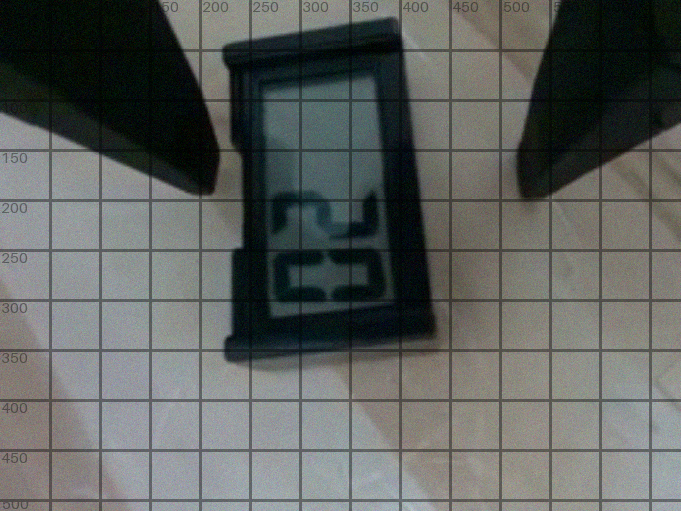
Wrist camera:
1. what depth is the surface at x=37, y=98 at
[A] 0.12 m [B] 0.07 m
B
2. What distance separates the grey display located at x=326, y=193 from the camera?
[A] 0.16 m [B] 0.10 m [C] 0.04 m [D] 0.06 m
B
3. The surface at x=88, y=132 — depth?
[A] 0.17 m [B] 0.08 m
B
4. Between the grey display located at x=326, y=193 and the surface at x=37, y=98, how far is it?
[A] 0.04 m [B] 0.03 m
A
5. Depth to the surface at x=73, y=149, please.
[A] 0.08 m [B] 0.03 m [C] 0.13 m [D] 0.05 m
C
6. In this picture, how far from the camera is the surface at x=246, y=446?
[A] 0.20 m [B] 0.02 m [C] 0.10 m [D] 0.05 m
C
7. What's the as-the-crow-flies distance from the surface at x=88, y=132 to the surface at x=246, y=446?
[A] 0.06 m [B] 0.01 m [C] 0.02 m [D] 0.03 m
A
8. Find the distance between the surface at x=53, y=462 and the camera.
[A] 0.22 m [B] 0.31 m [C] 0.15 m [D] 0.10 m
D
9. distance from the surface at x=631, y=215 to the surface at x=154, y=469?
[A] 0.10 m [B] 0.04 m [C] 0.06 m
A
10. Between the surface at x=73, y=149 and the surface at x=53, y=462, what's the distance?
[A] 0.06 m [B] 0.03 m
A
